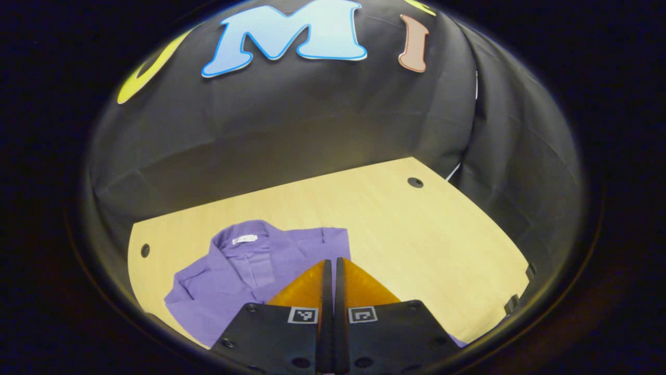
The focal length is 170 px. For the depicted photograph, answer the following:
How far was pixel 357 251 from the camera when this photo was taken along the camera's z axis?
0.979 ft

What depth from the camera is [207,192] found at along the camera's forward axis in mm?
383

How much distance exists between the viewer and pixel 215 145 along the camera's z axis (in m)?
0.314

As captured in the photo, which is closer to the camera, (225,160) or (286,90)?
(286,90)

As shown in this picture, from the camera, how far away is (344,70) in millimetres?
265

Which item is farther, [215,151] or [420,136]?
[420,136]

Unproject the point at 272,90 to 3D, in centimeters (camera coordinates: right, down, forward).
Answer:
(-12.2, -23.2, 26.2)

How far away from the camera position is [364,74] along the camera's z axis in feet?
0.932

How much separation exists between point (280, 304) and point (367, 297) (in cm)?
5.2

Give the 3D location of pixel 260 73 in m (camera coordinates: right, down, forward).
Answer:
(-0.147, -0.271, 0.228)

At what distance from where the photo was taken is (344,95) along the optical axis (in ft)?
1.035

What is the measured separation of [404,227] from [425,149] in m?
0.364

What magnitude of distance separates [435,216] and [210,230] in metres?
0.568

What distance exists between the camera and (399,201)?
0.412 m

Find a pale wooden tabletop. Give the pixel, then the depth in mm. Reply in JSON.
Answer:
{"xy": [417, 234], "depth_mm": 326}

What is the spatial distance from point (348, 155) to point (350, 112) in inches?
5.66

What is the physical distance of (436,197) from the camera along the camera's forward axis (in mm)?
424

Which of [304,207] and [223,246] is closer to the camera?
[223,246]
